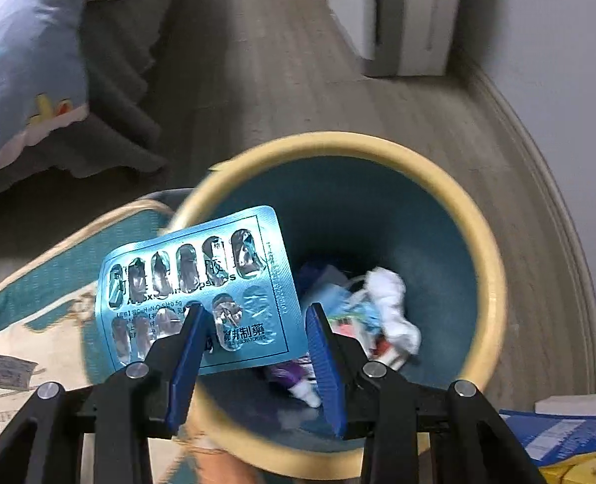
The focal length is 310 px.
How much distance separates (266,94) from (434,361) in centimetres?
64.4

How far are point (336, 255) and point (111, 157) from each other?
419 mm

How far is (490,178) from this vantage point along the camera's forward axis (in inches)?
20.66

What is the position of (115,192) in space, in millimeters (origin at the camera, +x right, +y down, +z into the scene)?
(-399, -111, 583)

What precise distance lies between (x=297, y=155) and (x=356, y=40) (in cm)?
57.8

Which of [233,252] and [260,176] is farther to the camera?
[260,176]

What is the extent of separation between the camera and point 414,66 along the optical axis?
0.629 m

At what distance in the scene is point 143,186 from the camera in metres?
0.580

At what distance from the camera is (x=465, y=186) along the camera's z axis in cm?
52.2

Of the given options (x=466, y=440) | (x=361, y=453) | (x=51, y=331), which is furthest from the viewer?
(x=51, y=331)

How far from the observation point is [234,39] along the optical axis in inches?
31.32

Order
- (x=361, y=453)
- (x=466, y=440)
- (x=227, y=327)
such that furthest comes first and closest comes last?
1. (x=361, y=453)
2. (x=227, y=327)
3. (x=466, y=440)

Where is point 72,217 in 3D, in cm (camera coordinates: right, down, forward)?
(-51.7, -5.7, 56.7)

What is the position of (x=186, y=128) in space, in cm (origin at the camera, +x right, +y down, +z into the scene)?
(-25.0, -26.3, 63.7)

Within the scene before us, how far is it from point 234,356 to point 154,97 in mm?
828

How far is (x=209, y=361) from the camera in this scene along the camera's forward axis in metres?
0.113

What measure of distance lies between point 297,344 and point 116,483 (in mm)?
84

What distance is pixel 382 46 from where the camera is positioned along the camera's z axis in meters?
0.574

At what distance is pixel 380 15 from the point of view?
49.8cm

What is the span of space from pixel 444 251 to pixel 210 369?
21.8 cm

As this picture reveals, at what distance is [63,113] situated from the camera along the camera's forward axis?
0.269m

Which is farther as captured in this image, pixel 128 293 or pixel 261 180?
pixel 261 180
